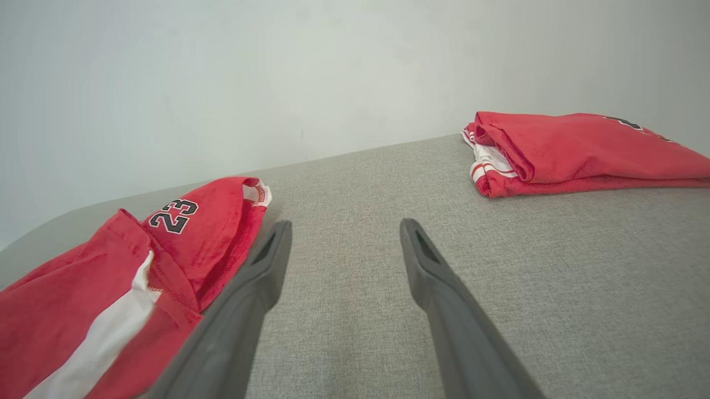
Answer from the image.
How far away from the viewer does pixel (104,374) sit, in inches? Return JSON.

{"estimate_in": 6.8}

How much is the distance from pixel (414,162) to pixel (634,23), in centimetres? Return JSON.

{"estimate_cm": 54.6}

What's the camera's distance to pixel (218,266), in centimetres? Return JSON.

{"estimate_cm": 22.2}

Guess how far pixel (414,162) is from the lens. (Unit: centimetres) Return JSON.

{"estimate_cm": 35.6}

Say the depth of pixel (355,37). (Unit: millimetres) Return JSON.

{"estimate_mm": 509}

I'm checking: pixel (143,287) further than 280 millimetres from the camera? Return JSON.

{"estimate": false}

